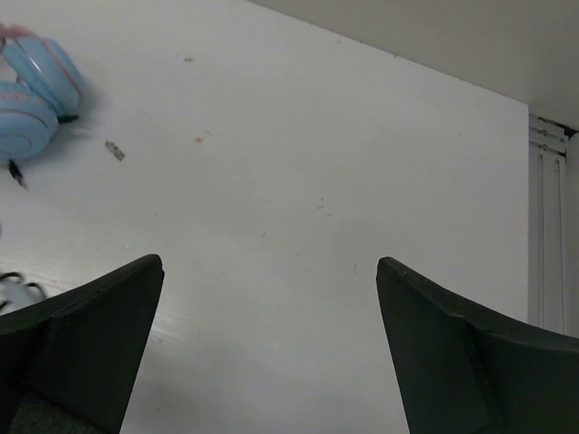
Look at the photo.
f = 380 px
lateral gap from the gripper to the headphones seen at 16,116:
left 25.8 cm
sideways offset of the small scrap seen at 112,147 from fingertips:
left 20.0 cm
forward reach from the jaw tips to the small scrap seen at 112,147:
26.8 cm
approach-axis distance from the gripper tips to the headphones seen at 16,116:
22.8 cm
